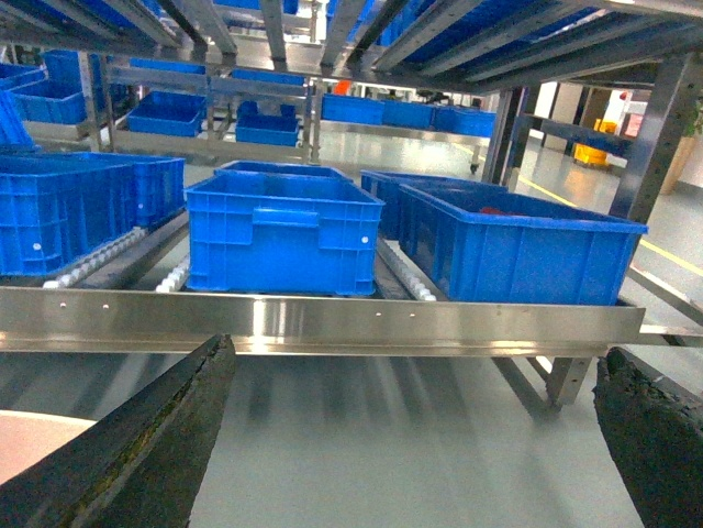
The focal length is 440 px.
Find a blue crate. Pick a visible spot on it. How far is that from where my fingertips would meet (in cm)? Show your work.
Where the fingertips would meet: at (397, 370), depth ≈ 10.1 cm
Blue crate: at (269, 233), depth ≈ 72.5 cm
Forward = object depth - fingertip depth = 72.5 - 10.1 = 62.4 cm
Right of the fingertips ≈ -15.6 cm
Down from the fingertips ≈ -8.5 cm
Straight-line distance = √(forward² + right² + down²) = √(62.4² + (-15.6)² + (-8.5)²) = 64.9 cm
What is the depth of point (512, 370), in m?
1.110
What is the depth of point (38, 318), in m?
0.648
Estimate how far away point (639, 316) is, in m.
0.797
